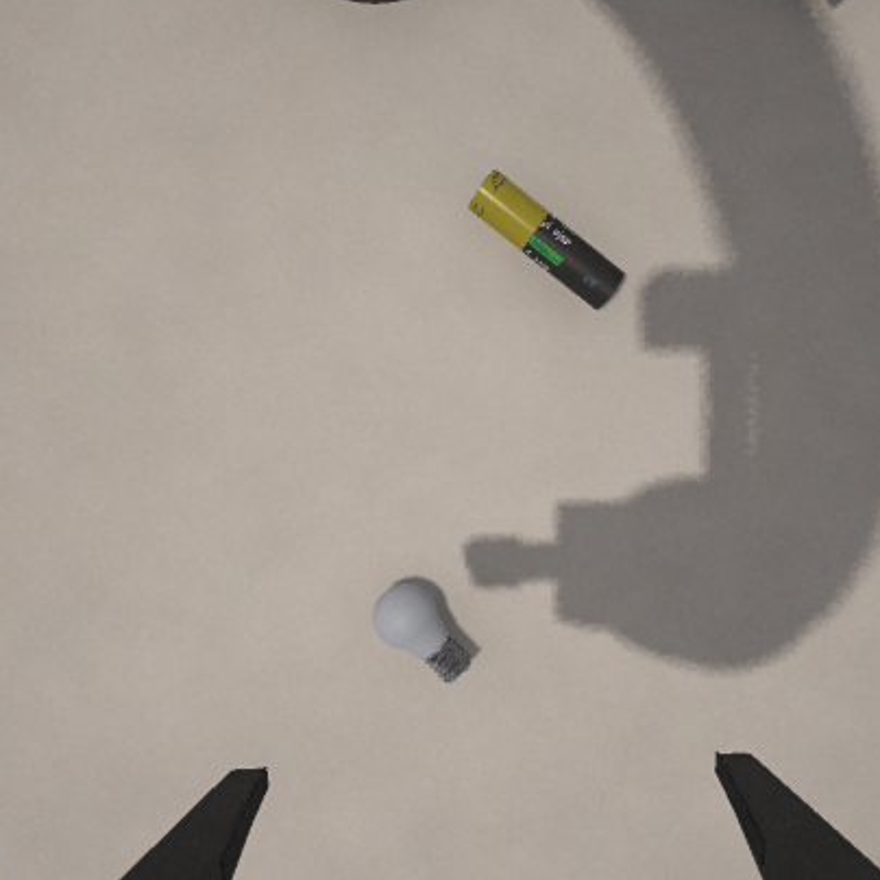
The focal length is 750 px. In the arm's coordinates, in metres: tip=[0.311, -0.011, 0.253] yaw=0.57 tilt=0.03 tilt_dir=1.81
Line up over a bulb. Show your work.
Bulb: at (419, 630)
Spot straight below the gripper: (483, 533)
Gap right in the picture ≈ -0.028 m
Gap up in the picture ≈ -0.034 m
Picture right, in the arm's axes = (cos(yaw), sin(yaw)) = (cos(0.57), sin(0.57)) = (0.842, 0.540)
Picture up, in the arm's axes = (-sin(yaw), cos(yaw)) = (-0.540, 0.842)
Move = gap right * picture right + gap up * picture up = -0.028 * (0.842, 0.540) + (-0.034) * (-0.540, 0.842) = (-0.005, -0.044) m
Target = tip + move = (0.311, -0.011) + (-0.005, -0.044) = (0.306, -0.055) m
Distance to move = sqrt((-0.005)^2 + (-0.044)^2) = 0.044 m
Lined up to begin with (within 0.02 m)? 0.044 >= 0.02, so no
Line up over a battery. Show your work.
Battery: at (545, 240)
Spot straight below the gripper: (483, 533)
Gap right in the picture ≈ 0.026 m
Gap up in the picture ≈ 0.121 m
Picture right, in the arm's axes = (cos(yaw), sin(yaw)) = (cos(0.57), sin(0.57)) = (0.842, 0.540)
Picture up, in the arm's axes = (-sin(yaw), cos(yaw)) = (-0.540, 0.842)
Move = gap right * picture right + gap up * picture up = 0.026 * (0.842, 0.540) + 0.121 * (-0.540, 0.842) = (-0.043, 0.116) m
Target = tip + move = (0.311, -0.011) + (-0.043, 0.116) = (0.268, 0.105) m
Distance to move = sqrt((-0.043)^2 + 0.116^2) = 0.124 m
Lined up to begin with (within 0.02 m)? 0.124 >= 0.02, so no
